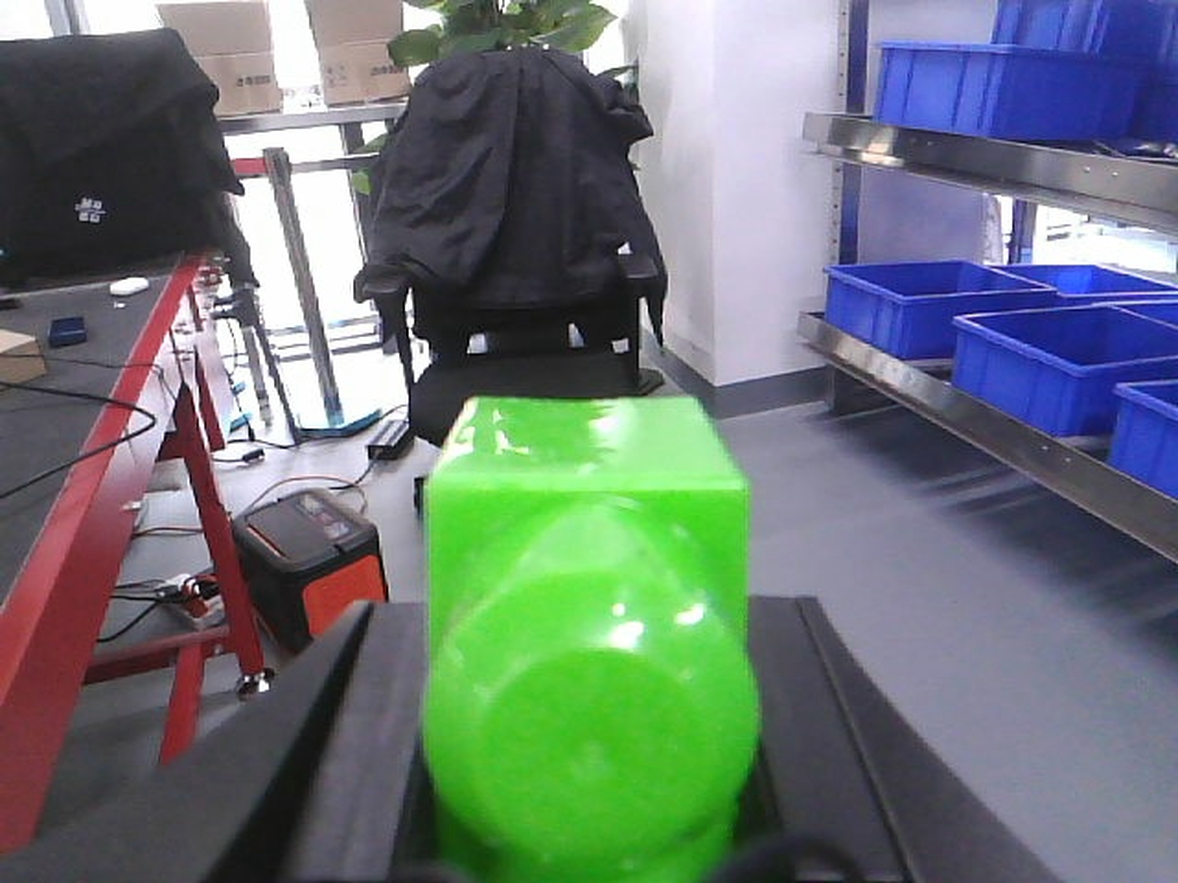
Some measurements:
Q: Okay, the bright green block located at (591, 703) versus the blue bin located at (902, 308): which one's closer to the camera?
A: That's the bright green block.
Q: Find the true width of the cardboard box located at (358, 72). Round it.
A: Around 0.2 meters, I'd say.
